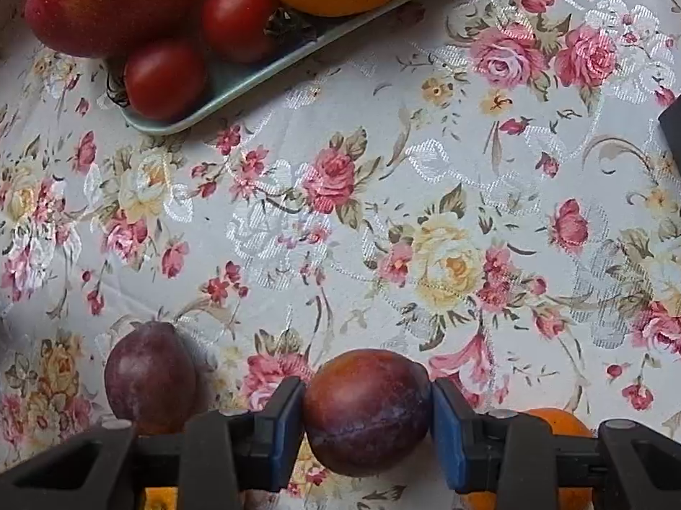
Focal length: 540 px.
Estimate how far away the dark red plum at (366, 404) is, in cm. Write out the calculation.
True span: about 3.1 cm
Endpoints: (365, 348), (369, 475)
Span in pixels = sqrt((369 - 365)^2 + (475 - 348)^2) = 127 px
Distance = focal length * true span / span in pixels = 540 * 3.1 / 127 = 13.2 cm
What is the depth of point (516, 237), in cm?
18.2
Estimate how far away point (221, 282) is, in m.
0.198
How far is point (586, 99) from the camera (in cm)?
18.2
